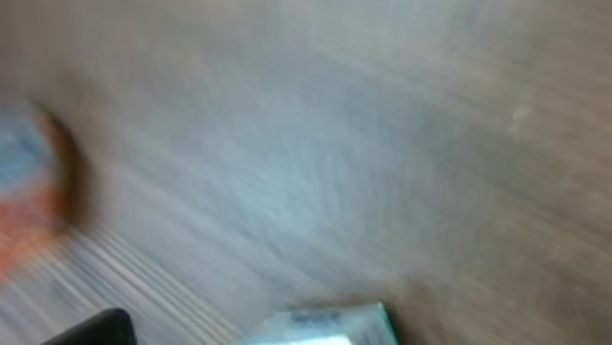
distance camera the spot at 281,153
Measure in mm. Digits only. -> 195
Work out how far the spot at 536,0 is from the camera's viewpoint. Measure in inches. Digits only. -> 5.0
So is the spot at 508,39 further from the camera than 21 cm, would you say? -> Nope
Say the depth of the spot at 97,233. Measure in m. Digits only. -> 0.282
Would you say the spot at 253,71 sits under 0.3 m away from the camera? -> Yep
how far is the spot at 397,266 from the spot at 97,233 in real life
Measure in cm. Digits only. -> 16.1
